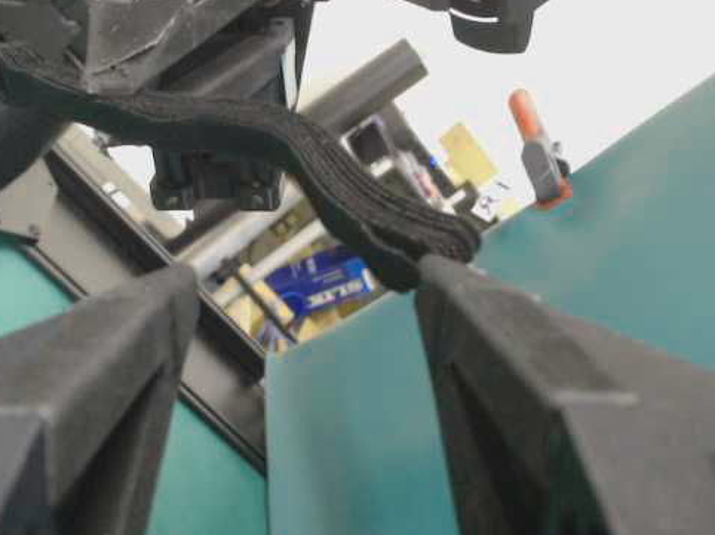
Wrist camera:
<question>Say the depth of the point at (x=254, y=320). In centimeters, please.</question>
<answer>300.0 centimeters</answer>
